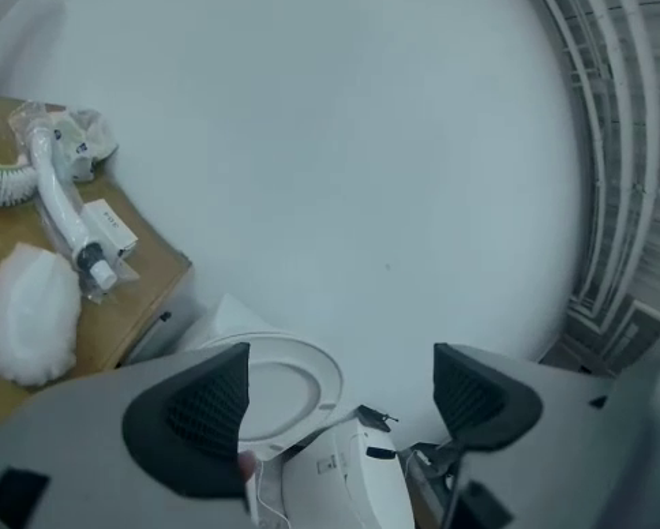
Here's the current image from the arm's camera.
<question>depth of the bowl @ (289, 391)
Report lengths in inches.</question>
<answer>15.3</answer>
<question>Find the depth of the point at (342, 224). Report lengths in inches.</question>
<answer>20.1</answer>
<question>Which of these is closer to the viewer: the point at (254, 81) or the point at (340, 255)?</question>
<answer>point at (254, 81)</answer>
